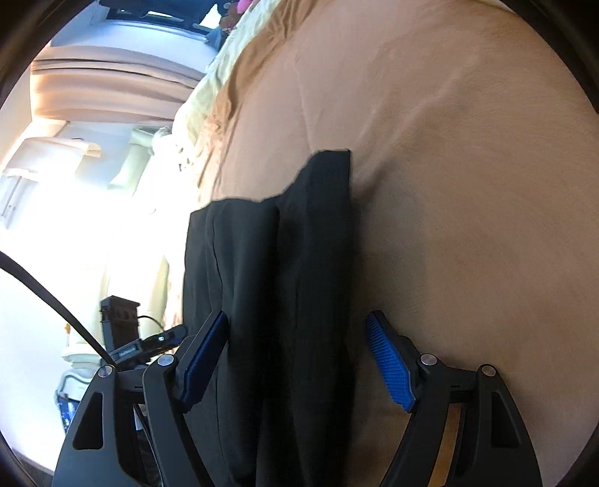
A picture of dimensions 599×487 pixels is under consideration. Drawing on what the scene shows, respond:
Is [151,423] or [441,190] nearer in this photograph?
[151,423]

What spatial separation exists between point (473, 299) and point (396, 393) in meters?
0.058

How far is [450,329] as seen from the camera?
0.092 meters

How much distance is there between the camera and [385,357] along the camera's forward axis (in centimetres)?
9.0

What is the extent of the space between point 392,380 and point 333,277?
5.7cm

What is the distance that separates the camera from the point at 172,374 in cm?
6.9

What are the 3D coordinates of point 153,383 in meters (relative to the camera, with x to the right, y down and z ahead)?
(-0.047, 0.043, 0.059)

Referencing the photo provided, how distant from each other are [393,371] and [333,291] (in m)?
0.049

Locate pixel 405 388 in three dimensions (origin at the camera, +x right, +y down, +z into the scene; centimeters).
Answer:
(4.0, 4.7, 6.6)

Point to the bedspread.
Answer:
[468,187]

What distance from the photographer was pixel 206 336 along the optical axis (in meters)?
0.097

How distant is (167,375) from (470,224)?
14.8 cm

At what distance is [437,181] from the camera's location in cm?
11.0

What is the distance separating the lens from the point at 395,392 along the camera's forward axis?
7.3 cm

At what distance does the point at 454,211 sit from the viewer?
10.0 centimetres

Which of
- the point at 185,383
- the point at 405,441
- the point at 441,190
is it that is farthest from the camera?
the point at 441,190

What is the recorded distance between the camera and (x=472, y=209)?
0.300ft

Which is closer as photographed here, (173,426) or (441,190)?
(173,426)
